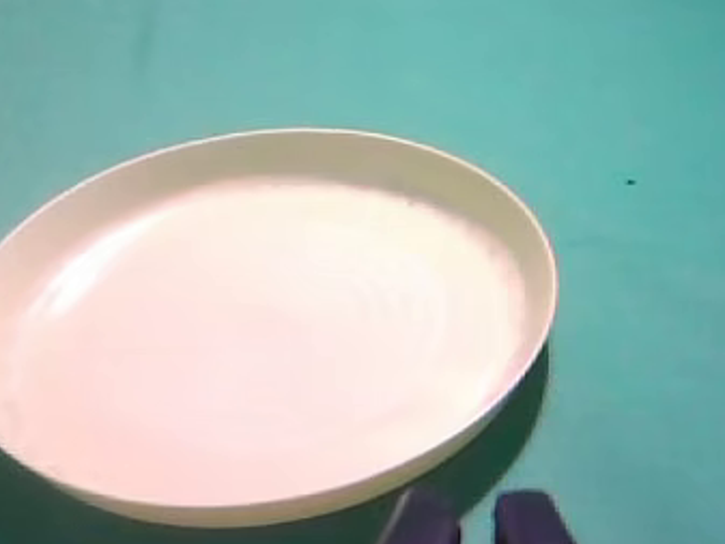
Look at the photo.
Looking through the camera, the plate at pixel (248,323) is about 35.6 centimeters away.
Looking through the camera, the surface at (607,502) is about 28.8 centimeters away.
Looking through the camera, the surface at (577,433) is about 30.9 centimeters away.
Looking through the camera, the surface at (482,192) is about 37.9 centimeters away.
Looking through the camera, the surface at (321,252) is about 38.3 centimeters away.
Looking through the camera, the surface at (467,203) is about 38.4 centimeters away.
